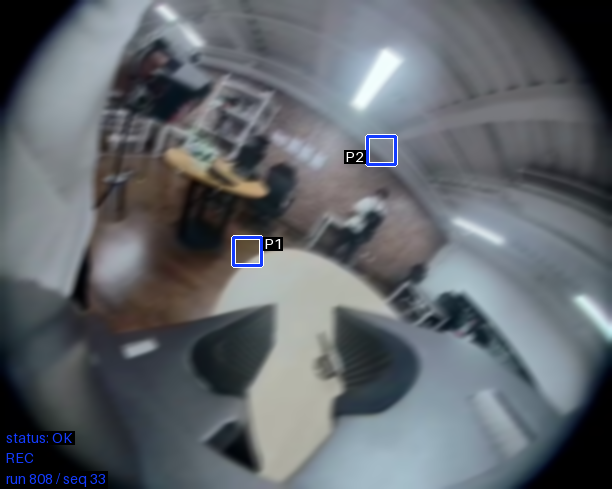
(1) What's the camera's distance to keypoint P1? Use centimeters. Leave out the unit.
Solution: 133
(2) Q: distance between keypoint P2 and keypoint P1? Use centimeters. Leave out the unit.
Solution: 252
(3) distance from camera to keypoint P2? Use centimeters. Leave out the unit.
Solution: 196
